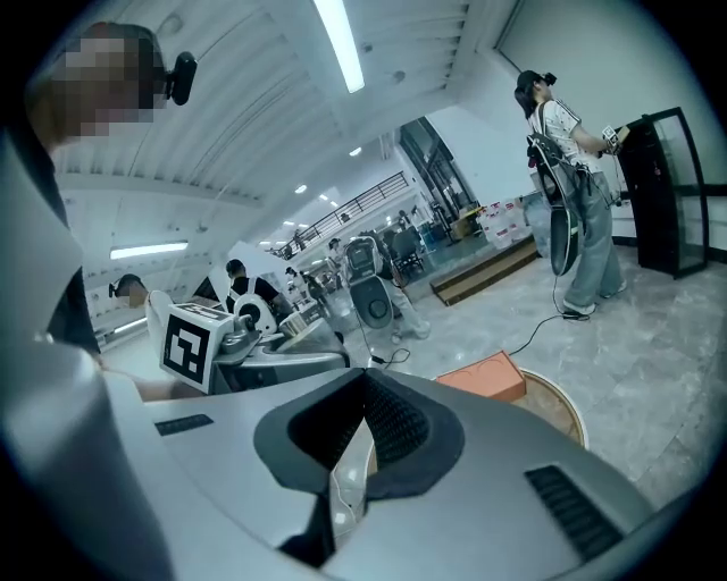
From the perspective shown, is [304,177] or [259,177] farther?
[304,177]

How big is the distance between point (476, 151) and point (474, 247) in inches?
72.78

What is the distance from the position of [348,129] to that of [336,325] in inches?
132.81

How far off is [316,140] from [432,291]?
2.993 metres

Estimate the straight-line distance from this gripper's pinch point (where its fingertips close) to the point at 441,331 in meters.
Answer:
1.790

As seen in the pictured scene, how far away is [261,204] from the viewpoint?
9.019ft

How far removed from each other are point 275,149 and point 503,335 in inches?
130.97

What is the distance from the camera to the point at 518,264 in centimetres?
175.2

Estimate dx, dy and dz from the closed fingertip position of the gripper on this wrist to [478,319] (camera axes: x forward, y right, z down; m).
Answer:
(1.358, 1.128, 0.282)

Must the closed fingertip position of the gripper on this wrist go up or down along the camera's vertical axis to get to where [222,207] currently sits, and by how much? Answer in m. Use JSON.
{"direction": "up", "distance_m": 1.294}

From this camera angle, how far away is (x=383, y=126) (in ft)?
7.000

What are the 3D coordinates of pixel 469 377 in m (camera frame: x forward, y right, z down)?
(0.452, 0.336, 0.293)

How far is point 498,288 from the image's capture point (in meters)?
1.703

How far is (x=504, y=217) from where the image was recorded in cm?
203.5

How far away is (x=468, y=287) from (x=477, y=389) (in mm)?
1885

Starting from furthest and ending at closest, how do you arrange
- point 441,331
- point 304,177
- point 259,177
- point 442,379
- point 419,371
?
point 304,177 > point 259,177 > point 441,331 > point 419,371 > point 442,379

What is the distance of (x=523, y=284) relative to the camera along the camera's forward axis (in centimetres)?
145.2

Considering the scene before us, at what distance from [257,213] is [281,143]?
1528 mm

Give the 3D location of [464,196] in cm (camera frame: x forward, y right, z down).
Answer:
(430.1, 296.8, -261.7)

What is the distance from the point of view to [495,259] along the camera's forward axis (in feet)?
6.859

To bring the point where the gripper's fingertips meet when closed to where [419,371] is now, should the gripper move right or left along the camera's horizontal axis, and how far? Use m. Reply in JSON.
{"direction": "right", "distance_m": 0.478}

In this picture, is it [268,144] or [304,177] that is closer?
[268,144]

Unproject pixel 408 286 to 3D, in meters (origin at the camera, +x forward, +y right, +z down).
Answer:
(2.752, 0.734, 0.022)

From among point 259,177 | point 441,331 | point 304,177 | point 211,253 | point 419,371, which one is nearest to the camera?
point 419,371

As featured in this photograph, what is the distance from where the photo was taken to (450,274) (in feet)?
7.982

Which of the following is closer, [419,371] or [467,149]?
[419,371]

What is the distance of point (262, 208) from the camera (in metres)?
2.791
